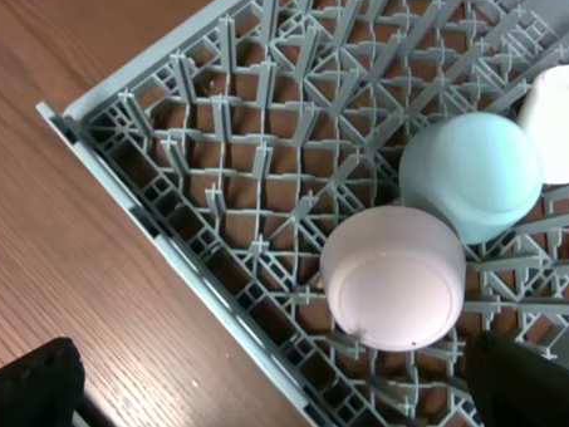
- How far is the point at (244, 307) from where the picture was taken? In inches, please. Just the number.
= 15
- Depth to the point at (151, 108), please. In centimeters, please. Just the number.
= 40
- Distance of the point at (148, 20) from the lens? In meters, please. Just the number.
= 0.43
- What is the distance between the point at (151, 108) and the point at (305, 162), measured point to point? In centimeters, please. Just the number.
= 16
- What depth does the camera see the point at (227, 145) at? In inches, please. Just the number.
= 16
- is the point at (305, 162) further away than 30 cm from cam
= yes
